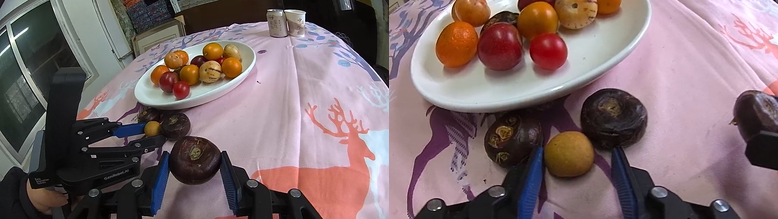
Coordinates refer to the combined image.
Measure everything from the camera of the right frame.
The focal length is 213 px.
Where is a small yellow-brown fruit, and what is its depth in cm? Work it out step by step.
Pixel: (568, 154)
Endpoints: (544, 154), (594, 154)
Apparent size = 594 - 544 = 50 px
Physical size: about 2.8 cm
Distance = focal length * physical size / apparent size = 213 * 2.8 / 50 = 11.9 cm
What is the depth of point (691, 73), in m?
0.17
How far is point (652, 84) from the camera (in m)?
0.16
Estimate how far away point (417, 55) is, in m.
0.17
